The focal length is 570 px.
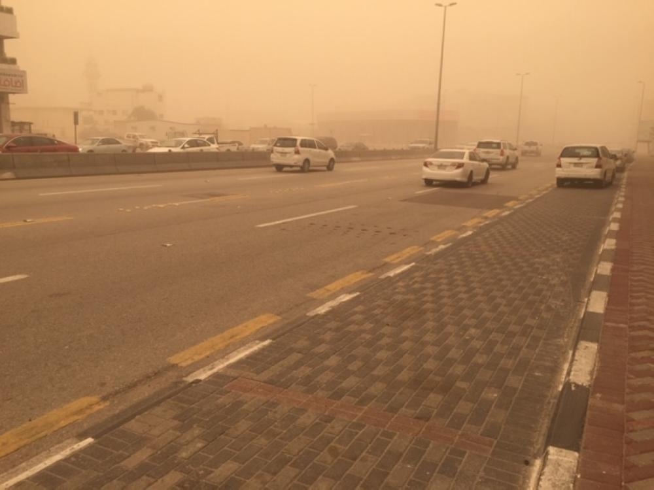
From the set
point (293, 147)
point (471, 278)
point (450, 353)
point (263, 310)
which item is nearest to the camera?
point (450, 353)

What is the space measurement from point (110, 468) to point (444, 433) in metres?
1.98

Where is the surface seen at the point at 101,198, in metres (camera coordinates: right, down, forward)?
(-5.74, -1.17, 14.41)

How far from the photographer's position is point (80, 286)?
6.55 m

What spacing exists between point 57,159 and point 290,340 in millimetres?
20273

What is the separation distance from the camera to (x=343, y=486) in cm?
300

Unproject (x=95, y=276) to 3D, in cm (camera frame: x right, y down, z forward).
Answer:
(-287, 38, 703)

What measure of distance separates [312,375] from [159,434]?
49.9 inches

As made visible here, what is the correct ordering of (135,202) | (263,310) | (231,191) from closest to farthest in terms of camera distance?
1. (263,310)
2. (135,202)
3. (231,191)

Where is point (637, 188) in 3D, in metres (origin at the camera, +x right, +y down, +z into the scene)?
(11.91, -2.17, 21.77)

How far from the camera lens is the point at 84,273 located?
7133 millimetres

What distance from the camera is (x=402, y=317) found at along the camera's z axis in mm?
5695

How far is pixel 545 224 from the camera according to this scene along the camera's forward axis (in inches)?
483

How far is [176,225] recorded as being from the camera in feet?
35.7

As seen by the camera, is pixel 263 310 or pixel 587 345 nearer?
pixel 587 345

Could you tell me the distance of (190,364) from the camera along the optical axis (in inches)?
179

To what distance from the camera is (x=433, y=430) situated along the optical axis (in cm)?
358

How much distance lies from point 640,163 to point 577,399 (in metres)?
57.8

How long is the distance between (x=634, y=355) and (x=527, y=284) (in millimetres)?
2417

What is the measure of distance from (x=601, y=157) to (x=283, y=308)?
20534 millimetres

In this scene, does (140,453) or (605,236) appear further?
(605,236)

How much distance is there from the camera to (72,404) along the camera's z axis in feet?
12.6

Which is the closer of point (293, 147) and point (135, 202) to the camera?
point (135, 202)
